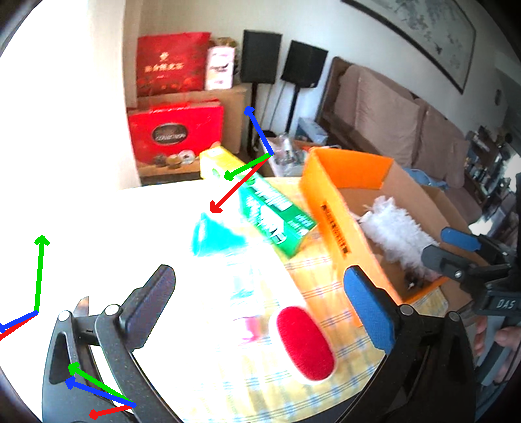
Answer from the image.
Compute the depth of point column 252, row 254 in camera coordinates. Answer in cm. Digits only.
28.5

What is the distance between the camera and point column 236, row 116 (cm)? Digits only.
67.1

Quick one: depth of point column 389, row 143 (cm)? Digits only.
87.4

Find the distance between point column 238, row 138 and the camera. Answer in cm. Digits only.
74.0

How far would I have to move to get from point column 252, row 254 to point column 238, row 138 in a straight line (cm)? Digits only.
57.4

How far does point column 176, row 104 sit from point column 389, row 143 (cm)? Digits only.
101.4

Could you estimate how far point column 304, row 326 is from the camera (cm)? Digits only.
19.5

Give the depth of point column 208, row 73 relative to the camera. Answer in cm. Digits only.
55.7

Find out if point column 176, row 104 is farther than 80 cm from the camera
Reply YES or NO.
NO

